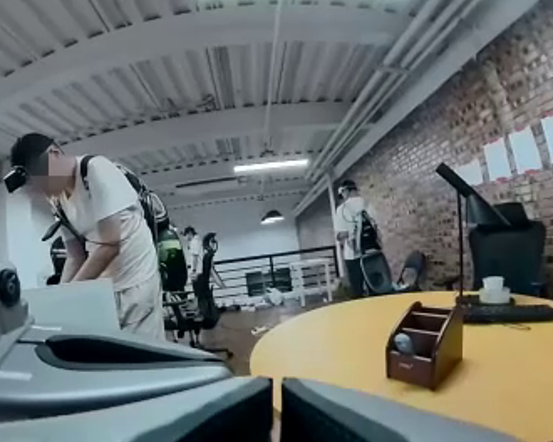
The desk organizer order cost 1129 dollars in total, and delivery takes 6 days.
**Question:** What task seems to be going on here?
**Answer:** People wearing headsets and backpacks seem to be working at different spots in the room, one of them leaning over something on the left.

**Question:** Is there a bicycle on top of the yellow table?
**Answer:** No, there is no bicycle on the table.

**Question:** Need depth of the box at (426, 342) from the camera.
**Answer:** 40.4 centimeters

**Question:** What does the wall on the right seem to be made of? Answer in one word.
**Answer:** Brick

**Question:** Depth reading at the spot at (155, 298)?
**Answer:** 106.8 centimeters

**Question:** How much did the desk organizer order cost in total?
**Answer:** 1129 dollars

